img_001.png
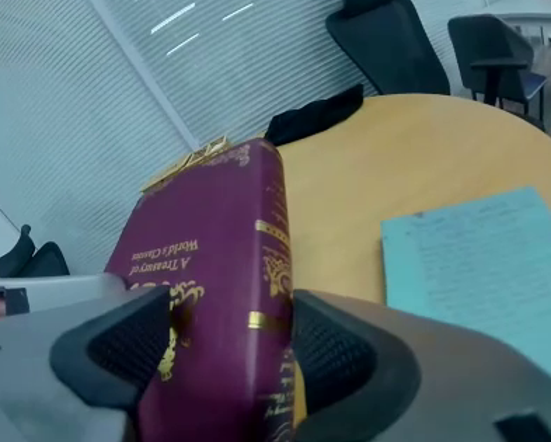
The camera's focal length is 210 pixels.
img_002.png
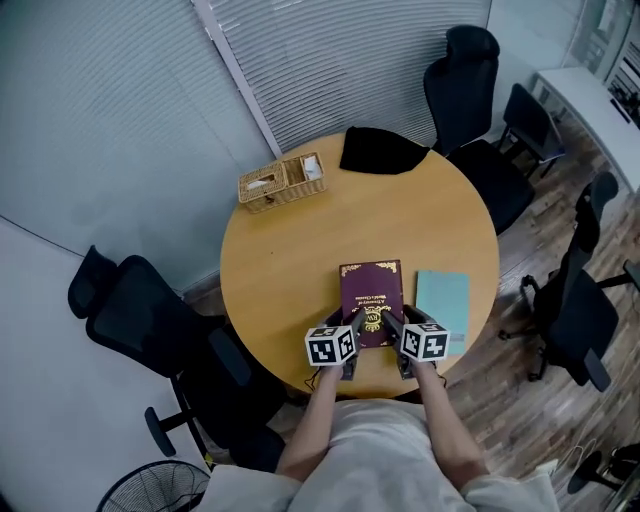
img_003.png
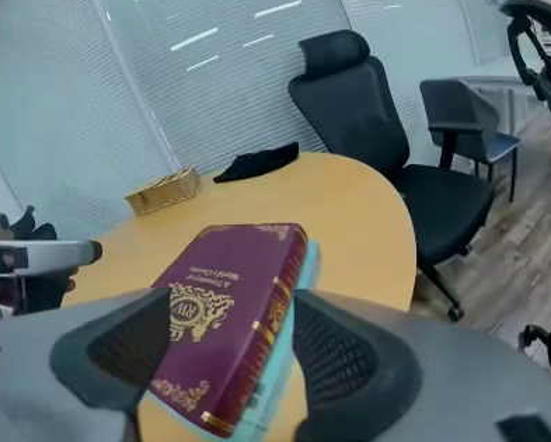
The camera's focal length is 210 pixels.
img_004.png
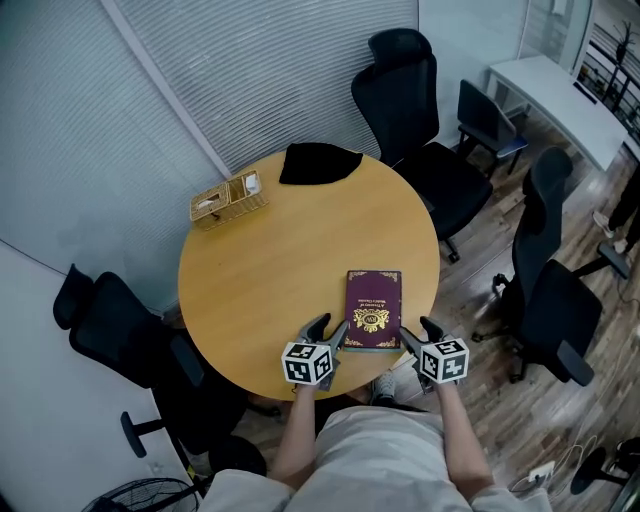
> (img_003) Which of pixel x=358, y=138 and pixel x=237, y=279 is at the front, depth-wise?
Pixel x=237, y=279
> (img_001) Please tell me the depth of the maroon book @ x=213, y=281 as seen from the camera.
103 mm
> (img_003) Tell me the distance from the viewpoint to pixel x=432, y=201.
705 mm
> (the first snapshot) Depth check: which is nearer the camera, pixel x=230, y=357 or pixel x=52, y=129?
Pixel x=230, y=357
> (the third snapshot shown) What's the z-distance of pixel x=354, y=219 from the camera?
363 mm
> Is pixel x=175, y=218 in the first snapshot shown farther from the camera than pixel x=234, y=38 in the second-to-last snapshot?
Nope
